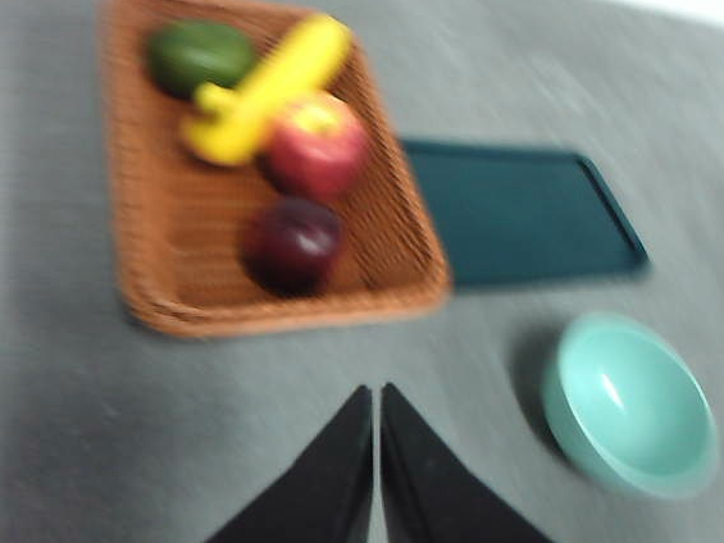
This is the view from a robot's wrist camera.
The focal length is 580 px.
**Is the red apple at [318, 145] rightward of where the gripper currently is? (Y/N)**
N

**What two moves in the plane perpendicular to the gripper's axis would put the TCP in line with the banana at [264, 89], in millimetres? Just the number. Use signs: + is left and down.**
(+83, -41)

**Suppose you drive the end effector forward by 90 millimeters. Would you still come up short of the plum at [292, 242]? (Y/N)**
Y

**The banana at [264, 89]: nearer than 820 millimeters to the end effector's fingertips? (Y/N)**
Y

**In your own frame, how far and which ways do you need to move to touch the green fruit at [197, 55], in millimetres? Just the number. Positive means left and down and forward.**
(+131, -63, +346)

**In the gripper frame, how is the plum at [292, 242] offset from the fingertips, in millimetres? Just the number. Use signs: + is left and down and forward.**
(+52, +40, +227)

